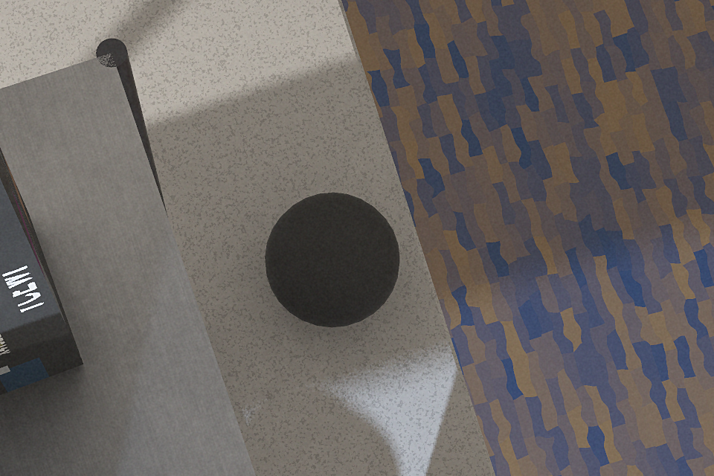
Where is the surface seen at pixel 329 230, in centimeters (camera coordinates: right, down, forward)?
(-1.3, -0.3, 118.7)

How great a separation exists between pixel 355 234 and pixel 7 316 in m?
0.466

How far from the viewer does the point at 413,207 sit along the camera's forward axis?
7.124ft

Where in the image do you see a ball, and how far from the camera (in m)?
(332,259), 1.184 m

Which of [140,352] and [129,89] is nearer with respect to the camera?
[140,352]

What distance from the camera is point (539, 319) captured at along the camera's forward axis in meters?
2.143

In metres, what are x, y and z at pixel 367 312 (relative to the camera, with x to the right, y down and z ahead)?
(0.005, 0.036, 1.204)

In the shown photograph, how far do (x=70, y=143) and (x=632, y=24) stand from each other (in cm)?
143.1

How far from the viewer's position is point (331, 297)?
1189 mm

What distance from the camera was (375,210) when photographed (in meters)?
1.209

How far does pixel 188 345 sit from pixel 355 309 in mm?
381

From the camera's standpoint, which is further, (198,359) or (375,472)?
(375,472)

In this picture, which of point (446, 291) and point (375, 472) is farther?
point (446, 291)

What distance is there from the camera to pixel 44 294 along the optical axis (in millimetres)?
729

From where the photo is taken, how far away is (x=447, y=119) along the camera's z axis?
2.194 meters

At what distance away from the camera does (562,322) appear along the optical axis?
2143 mm

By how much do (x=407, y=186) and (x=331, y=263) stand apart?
996 mm

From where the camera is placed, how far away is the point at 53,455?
31.91 inches
